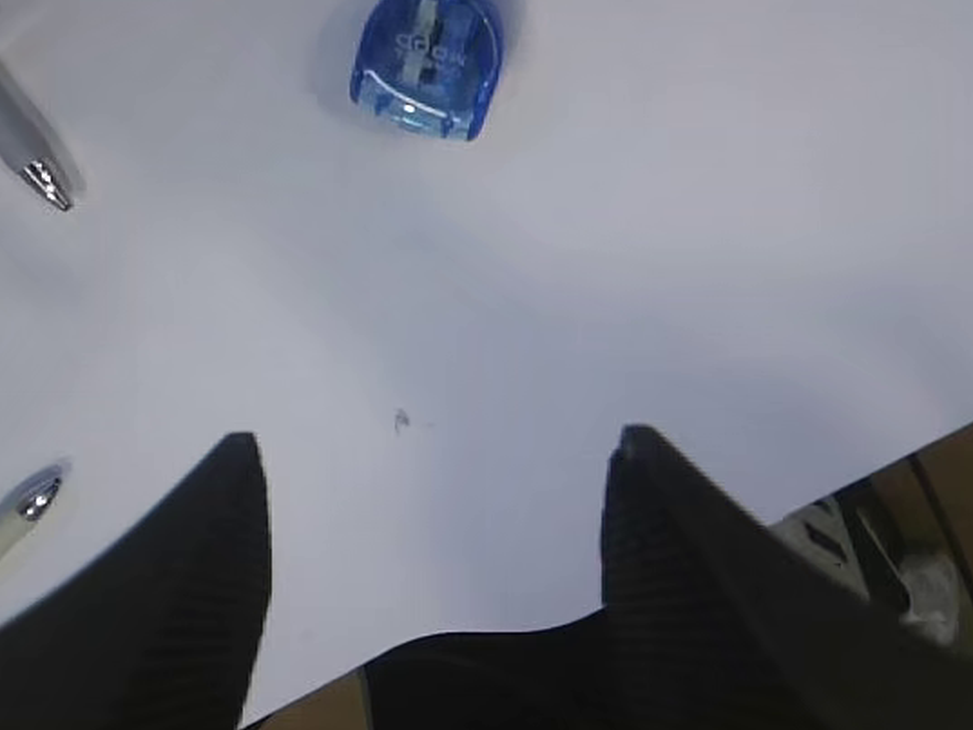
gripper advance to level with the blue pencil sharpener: 12.4 cm
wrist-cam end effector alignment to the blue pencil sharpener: 0.3 cm right / 3.0 cm up
